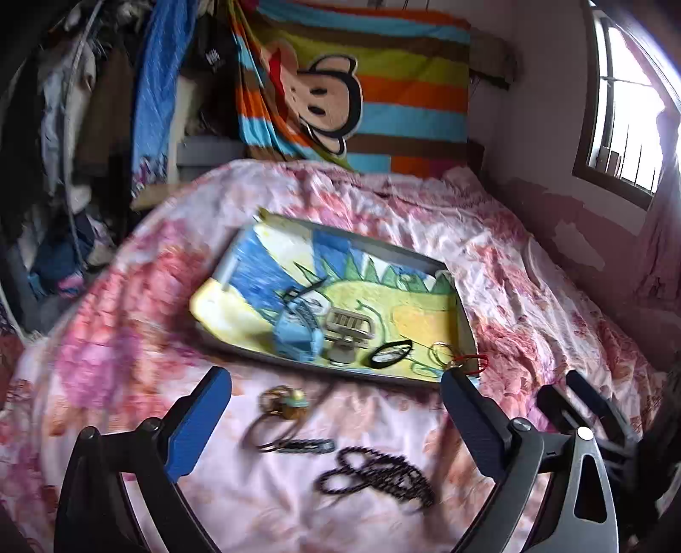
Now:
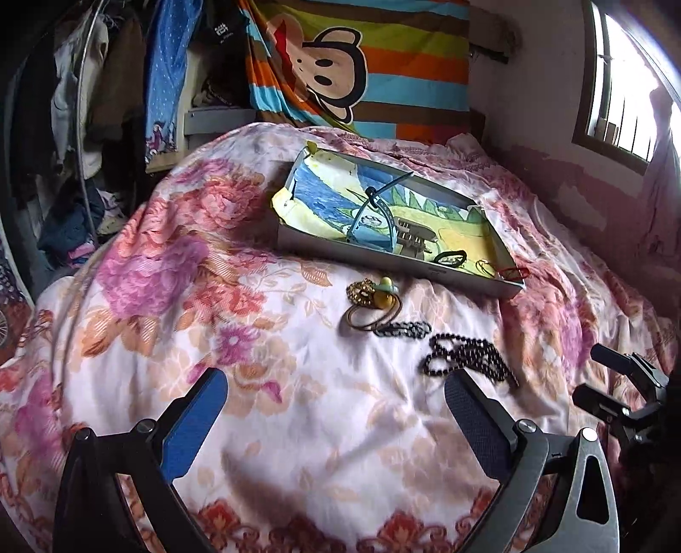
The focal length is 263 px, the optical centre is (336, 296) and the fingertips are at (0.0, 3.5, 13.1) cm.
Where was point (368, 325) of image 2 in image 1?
[267, 445]
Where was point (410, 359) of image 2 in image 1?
[306, 475]
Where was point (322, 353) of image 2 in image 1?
[216, 467]
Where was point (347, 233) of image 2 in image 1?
[274, 329]
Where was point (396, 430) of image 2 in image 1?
[268, 541]
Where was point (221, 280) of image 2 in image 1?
[142, 388]
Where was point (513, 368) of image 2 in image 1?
[435, 481]
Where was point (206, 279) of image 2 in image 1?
[130, 385]
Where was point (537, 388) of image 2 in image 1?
[450, 511]
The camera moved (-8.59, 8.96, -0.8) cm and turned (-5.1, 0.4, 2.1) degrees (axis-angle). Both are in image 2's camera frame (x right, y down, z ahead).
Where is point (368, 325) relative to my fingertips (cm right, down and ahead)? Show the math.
Match in image 1: (267, 445)
Lens distortion: too large to triangulate
Depth ~ 22.6 cm
Right of the camera = (x - centre x) * depth / focal length = (368 - 336) * 22.6 / 263 = 2.7 cm
Down from the camera = (y - centre y) * depth / focal length = (325 - 296) * 22.6 / 263 = 2.5 cm
From the fingertips = (right, down, depth) - fingertips = (2.7, 2.5, 22.6) - (0.0, 3.5, 13.1) = (2.7, -1.0, 9.5) cm
Would the fingertips close on that exact spot? no
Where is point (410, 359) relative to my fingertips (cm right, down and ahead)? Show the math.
Match in image 1: (306, 475)
Lens distortion: too large to triangulate
Depth ~ 21.6 cm
Right of the camera ~ 6.4 cm
Down from the camera ~ 5.4 cm
From the fingertips = (right, down, depth) - fingertips = (6.4, 5.4, 21.6) - (0.0, 3.5, 13.1) = (6.4, 1.9, 8.5) cm
Would the fingertips close on that exact spot? no
